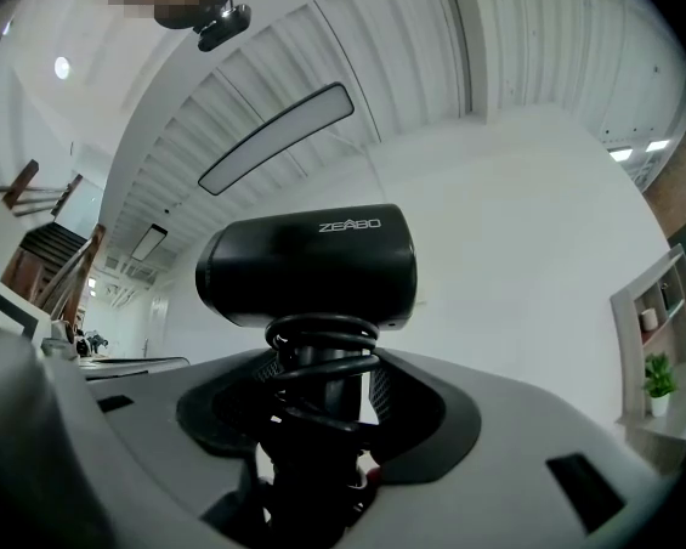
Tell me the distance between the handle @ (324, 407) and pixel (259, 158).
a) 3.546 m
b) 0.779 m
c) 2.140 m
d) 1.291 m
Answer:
d)
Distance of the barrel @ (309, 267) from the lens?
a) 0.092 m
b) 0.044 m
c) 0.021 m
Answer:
a)
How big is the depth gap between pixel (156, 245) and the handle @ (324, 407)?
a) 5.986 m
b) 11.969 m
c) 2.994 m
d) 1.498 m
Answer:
d)
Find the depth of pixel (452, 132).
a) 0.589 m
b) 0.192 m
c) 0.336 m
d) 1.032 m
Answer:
d)
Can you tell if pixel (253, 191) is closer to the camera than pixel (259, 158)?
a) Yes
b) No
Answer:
b)
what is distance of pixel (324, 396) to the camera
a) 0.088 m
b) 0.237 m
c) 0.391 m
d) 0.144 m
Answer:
a)
